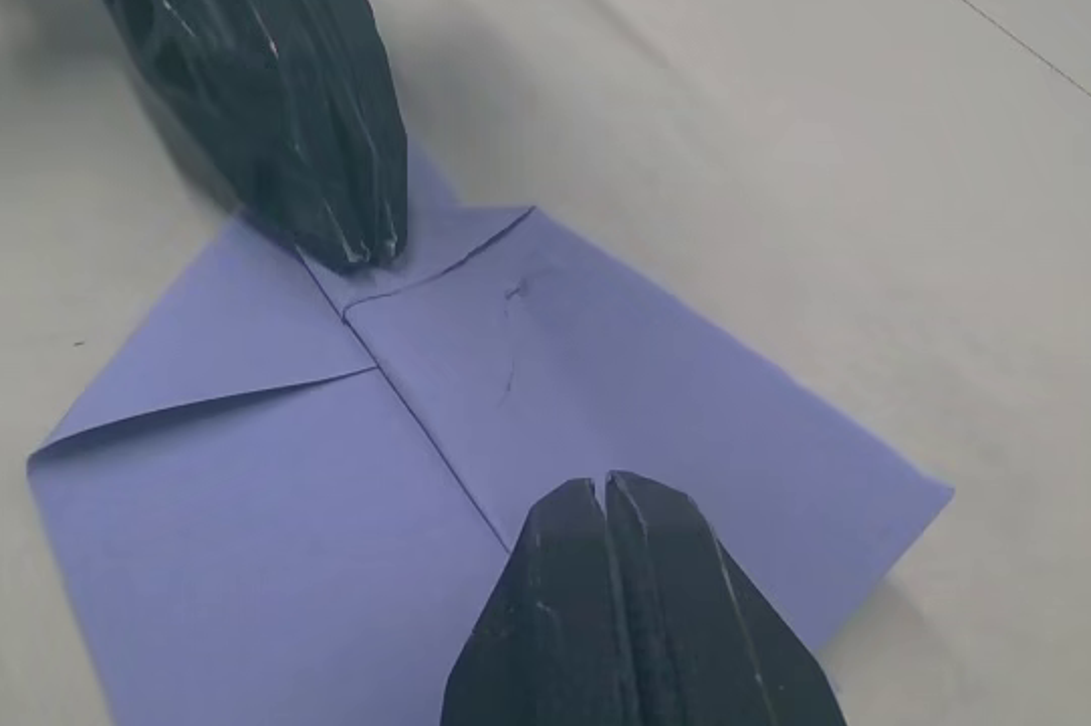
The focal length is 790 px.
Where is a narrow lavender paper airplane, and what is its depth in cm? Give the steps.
Position in the image: (283, 495)
Endpoints: (110, 700), (701, 321)
Apparent span = √((701 - 110)² + (700 - 321)²) = 702 px
True span ≈ 9.6 cm
Distance = focal length · true span / apparent span = 790 · 9.6 / 702 = 10.8 cm
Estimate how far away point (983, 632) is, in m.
0.110
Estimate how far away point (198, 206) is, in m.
0.129
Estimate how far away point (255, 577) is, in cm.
9.3
